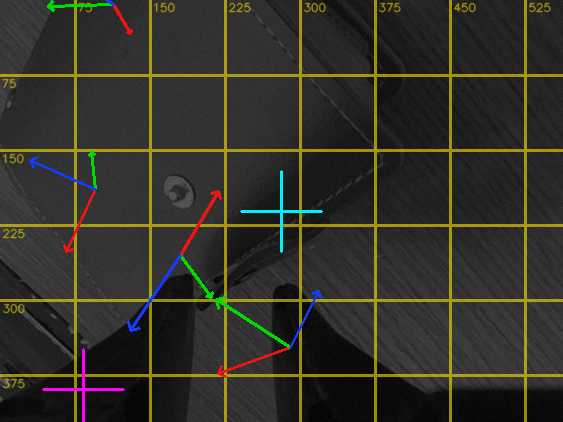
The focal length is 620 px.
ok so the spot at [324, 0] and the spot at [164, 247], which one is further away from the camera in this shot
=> The spot at [164, 247]
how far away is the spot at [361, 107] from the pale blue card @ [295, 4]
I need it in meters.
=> Around 0.024 m
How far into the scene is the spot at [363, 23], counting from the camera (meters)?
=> Around 0.130 m
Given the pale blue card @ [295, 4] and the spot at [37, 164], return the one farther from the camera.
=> The spot at [37, 164]
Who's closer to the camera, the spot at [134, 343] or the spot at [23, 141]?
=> The spot at [134, 343]
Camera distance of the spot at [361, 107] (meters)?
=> Around 0.116 m
